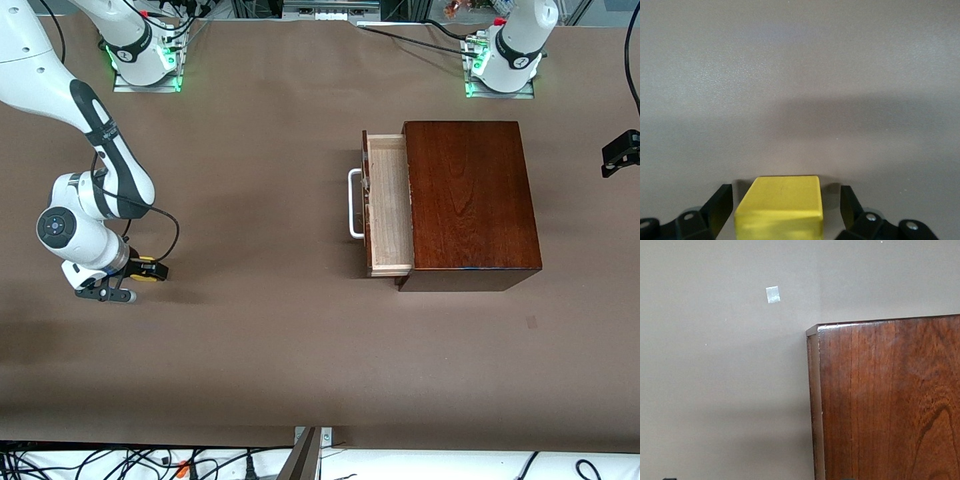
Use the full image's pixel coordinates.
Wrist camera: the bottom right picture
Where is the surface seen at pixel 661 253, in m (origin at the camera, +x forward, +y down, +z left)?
(0.532, -0.208, 0.269)

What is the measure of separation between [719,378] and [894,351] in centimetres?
34.5

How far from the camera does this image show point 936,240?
0.562 metres

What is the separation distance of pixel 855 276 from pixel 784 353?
20.3cm

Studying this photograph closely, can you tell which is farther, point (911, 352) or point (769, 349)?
point (769, 349)

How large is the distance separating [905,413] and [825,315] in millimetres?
265

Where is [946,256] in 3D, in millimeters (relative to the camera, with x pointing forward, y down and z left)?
(565, -197, -277)

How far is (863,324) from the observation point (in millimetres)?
353

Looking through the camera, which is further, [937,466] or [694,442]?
[694,442]

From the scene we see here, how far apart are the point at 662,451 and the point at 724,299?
34.6cm

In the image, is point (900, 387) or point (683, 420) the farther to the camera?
point (683, 420)

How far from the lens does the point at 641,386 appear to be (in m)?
0.544

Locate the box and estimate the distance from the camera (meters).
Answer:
(911, 421), 0.364 meters

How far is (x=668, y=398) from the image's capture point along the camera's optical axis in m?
0.548

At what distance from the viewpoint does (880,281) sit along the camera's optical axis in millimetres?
560

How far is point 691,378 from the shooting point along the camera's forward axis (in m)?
0.549

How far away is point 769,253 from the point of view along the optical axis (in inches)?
21.43

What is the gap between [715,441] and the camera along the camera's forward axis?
1.836 ft
